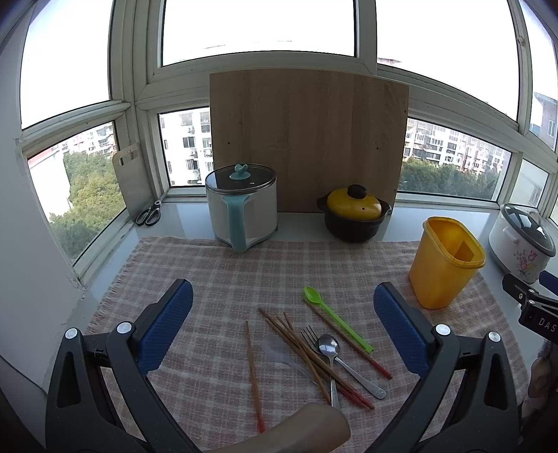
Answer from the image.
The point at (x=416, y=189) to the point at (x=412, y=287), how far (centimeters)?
Straight line: 48.4 centimeters.
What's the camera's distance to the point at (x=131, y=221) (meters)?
Approximately 0.600 meters.
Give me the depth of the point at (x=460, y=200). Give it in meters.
About 0.699 meters from the camera.
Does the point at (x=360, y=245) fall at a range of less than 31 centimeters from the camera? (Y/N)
N
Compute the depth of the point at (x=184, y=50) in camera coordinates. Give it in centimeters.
About 45.1 centimeters from the camera.
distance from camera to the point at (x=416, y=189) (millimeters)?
About 716 millimeters from the camera.
